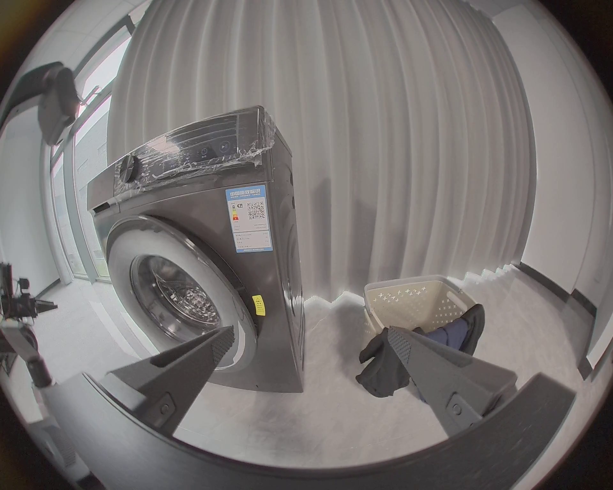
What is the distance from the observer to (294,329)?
0.401 metres

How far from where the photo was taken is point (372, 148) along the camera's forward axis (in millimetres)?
687

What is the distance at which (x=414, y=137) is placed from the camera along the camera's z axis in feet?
2.096

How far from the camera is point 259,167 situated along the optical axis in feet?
0.765

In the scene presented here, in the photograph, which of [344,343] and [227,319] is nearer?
[227,319]

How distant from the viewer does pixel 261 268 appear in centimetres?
29.6

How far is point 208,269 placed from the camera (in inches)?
9.99

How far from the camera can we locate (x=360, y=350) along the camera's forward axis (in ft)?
2.207

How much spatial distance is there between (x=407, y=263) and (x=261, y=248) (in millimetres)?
916

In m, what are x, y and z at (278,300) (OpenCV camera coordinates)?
(-0.057, 0.112, 0.322)

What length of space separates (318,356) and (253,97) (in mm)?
1237

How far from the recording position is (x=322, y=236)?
868 mm

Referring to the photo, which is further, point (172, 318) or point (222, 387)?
point (222, 387)

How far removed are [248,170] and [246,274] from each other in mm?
183

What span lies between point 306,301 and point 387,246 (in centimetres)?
59.5

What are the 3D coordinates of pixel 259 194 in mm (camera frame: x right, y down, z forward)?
(-74, -80, 249)

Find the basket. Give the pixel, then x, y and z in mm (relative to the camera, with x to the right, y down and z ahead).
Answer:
(414,302), at (465, 249, 618)

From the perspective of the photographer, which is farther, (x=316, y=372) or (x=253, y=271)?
(x=316, y=372)
